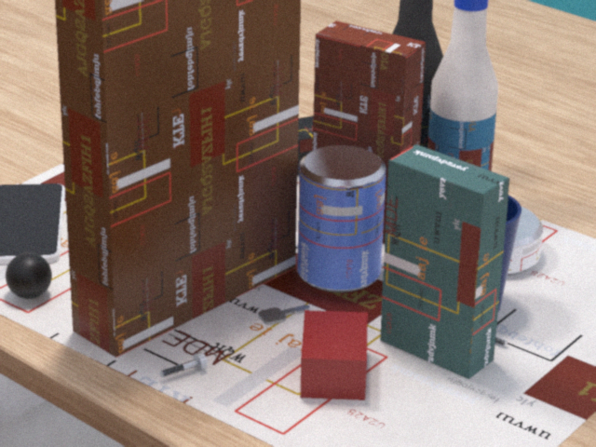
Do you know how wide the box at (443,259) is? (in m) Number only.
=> 0.09
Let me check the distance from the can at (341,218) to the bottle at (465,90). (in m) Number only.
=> 0.17
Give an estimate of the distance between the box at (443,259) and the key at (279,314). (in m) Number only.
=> 0.18
